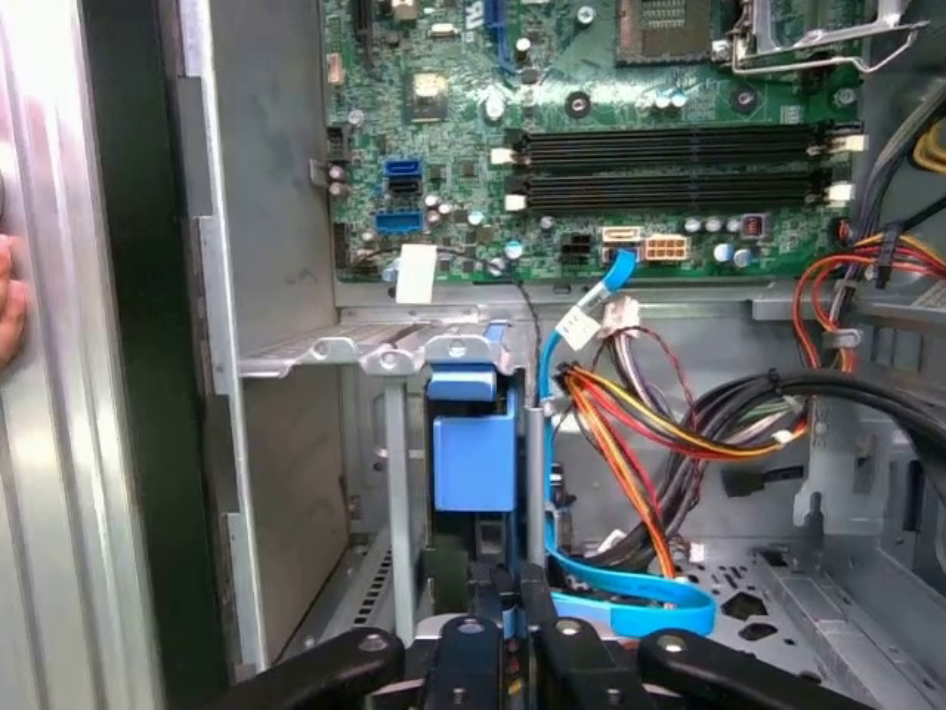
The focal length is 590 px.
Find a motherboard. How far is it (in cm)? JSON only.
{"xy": [526, 136], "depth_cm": 26.7}
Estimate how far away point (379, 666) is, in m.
0.098
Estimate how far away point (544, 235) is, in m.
0.280
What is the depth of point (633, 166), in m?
0.270
